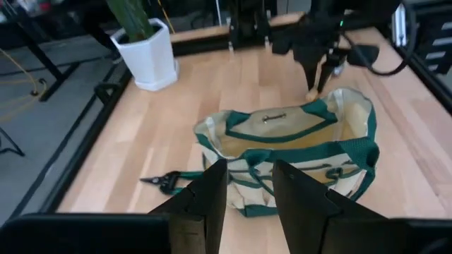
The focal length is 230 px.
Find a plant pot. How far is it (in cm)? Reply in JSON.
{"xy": [146, 55], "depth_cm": 55.4}
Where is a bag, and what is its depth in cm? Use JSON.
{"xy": [316, 135], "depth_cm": 30.3}
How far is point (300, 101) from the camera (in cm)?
50.5
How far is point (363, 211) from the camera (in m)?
0.061
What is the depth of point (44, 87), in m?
2.757
